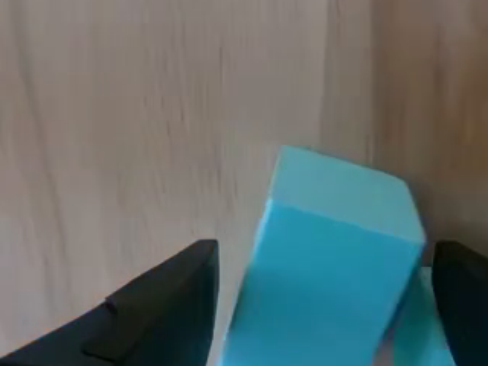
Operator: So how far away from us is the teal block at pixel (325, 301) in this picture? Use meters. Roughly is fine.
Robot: 0.09 metres
